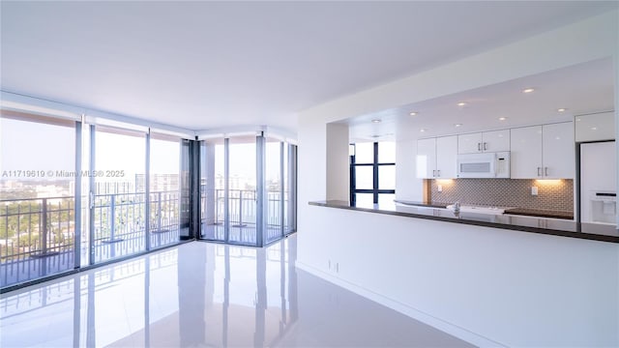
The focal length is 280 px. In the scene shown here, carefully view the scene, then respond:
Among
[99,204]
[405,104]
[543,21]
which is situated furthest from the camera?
[99,204]

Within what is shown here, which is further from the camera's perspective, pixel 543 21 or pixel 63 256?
pixel 63 256

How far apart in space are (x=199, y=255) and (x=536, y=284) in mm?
4825

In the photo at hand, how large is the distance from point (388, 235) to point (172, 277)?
3.05 m

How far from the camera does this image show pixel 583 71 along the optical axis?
2033mm

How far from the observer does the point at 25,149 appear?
3688 mm

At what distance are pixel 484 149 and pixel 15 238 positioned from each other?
7.02 meters

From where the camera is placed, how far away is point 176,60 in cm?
245

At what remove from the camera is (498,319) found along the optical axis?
2.27m

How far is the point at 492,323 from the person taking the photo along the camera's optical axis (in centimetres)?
231

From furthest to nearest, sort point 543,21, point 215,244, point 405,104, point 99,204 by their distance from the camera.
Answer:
point 215,244, point 99,204, point 405,104, point 543,21

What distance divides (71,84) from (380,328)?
13.6ft

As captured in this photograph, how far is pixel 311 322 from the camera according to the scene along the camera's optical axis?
2750mm

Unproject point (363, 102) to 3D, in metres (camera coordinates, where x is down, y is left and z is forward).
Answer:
(-0.87, -0.66, 3.43)

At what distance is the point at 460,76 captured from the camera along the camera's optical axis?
2480mm

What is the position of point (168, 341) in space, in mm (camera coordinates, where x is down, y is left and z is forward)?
(1450, 1216, 2424)

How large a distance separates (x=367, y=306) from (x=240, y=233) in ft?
12.7

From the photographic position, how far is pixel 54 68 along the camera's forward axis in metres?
2.64

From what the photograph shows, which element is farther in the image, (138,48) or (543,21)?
(138,48)

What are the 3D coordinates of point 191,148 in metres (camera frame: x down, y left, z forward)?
(-0.57, 2.62, 6.27)

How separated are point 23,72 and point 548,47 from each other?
4568 mm

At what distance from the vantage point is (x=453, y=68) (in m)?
2.53

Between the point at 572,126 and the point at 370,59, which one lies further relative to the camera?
the point at 572,126
